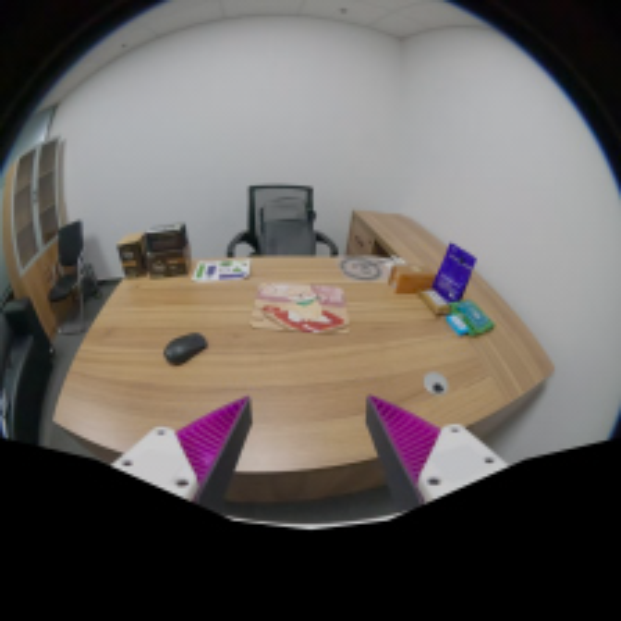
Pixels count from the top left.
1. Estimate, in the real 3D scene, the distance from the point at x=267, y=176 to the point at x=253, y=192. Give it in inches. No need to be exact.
Straight line: 14 inches.
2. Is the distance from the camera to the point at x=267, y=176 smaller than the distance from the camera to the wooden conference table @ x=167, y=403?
No.
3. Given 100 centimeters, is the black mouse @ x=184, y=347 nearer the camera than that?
Yes.
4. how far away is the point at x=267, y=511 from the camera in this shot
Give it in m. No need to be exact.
Maybe 0.74 meters.
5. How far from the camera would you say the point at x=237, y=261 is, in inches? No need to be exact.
Its depth is about 33 inches.
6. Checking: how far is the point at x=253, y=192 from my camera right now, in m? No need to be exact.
I'd say 1.38 meters.
